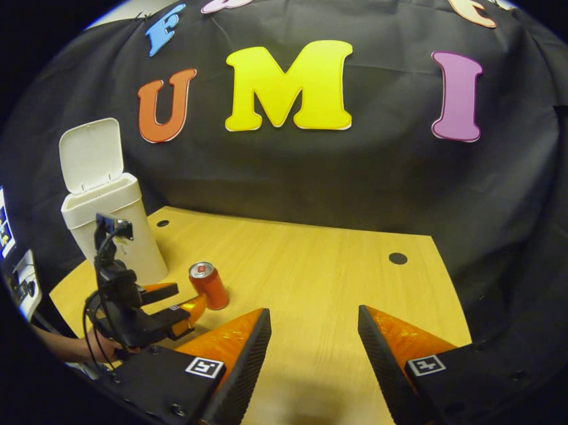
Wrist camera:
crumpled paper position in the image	No crumpled paper visible
the bin distance from viewpoint	42.0 cm
the counter near (x=321, y=282) distance from viewpoint	47.6 cm
camera depth of the can near (x=209, y=284)	36.8 cm
